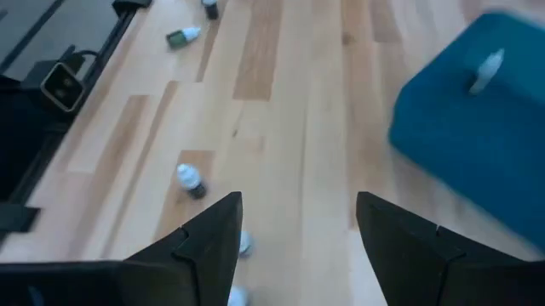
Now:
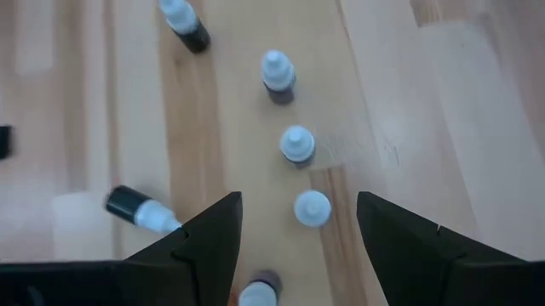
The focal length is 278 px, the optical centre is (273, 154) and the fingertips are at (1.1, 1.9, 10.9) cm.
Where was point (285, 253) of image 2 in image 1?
out of view
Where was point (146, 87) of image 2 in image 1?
[149, 211]
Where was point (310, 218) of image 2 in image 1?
out of view
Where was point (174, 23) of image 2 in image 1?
[183, 183]
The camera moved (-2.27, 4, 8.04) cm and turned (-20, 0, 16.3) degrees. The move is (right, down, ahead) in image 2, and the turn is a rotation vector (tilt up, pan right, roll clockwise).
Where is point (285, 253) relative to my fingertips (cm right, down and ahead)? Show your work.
Match in image 1: out of view, so can't triangulate
Depth by eye: about 16.5 cm
Right of the camera = (x - centre x) * depth / focal length = (285 - 273) * 16.5 / 278 = 0.7 cm
Down from the camera = (y - centre y) * depth / focal length = (253 - 154) * 16.5 / 278 = 5.9 cm
Offset = (right, down, depth) - fingertips = (0.7, 5.9, 16.5) - (1.1, 1.9, 10.9) = (-0.4, 4.0, 5.6) cm
Between the fingers? no
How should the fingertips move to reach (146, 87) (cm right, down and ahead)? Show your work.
Match in image 1: (149, 211)
Lens distortion: small
Corrected for the turn = (149, 211) rotated by (20, 0, -16.3) degrees = (160, 146)
Parallax in y = 146 - 87 = 59 px
Pixels from centre = 146 - 154 = -8 px
Depth = (focal length * move down - pixels from centre * move ahead) / parallax = (278 * 4 - (-8) * 8.04) / 59 = (1112 - (-64.32)) / 59 = 1176.32 / 59 = 19.9 cm
Right of the camera = (x - centre x) * depth / focal length = (146 - 273) * 19.9 / 278 = -9.1 cm
Down from the camera = (y - centre y) * depth / focal length = (87 - 154) * 19.9 / 278 = -4.8 cm
Offset = (right, down, depth) - fingertips = (-9.1, -4.8, 19.9) - (1.1, 1.9, 10.9) = (-10.2, -6.7, 9.0) cm
Between the fingers? no
